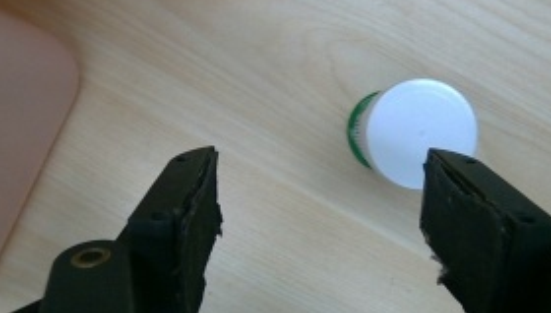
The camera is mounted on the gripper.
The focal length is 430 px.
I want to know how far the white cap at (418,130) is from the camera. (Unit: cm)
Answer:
15.1 cm
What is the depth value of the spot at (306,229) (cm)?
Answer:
20.9 cm
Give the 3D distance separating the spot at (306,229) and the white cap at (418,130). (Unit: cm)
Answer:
8.2 cm
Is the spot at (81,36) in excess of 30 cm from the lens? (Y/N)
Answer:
N
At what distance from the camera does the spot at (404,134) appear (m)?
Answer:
0.151 m
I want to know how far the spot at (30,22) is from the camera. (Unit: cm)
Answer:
20.7 cm
